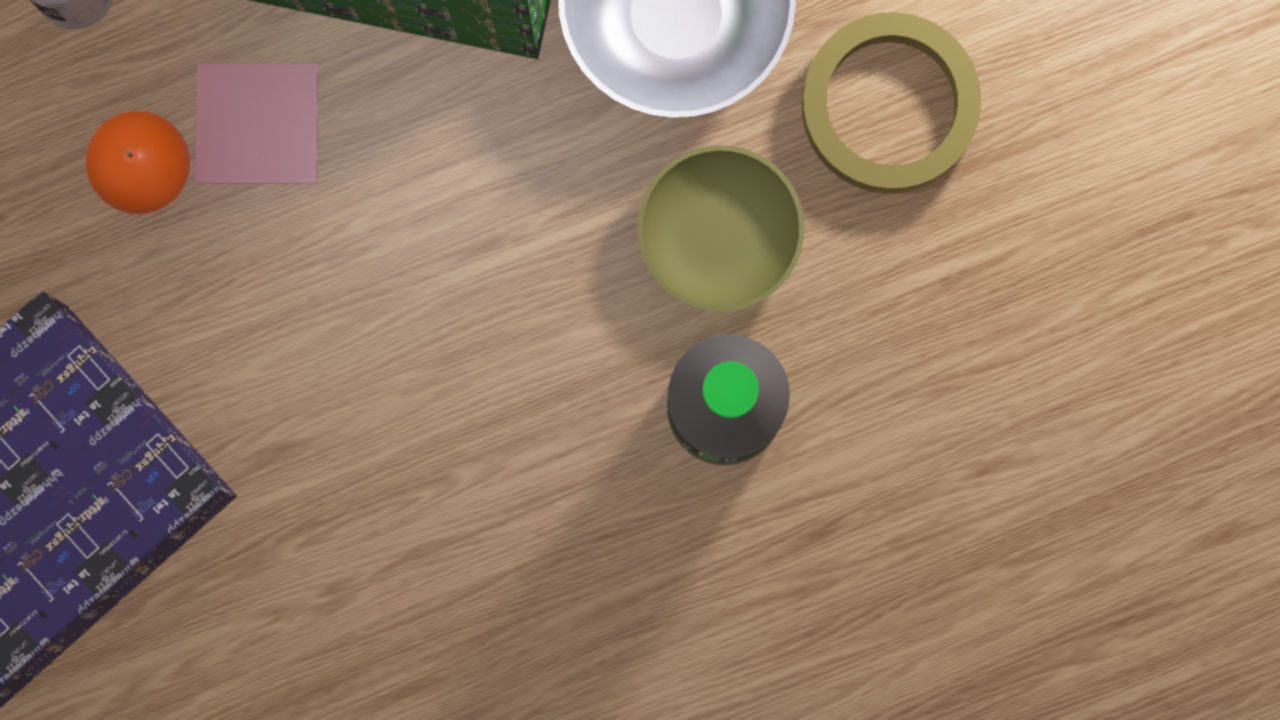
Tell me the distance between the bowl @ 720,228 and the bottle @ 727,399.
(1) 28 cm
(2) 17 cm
(2)
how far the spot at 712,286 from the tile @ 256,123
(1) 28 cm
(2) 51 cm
(1)
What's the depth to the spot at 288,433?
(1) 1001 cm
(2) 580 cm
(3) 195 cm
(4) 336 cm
(3)
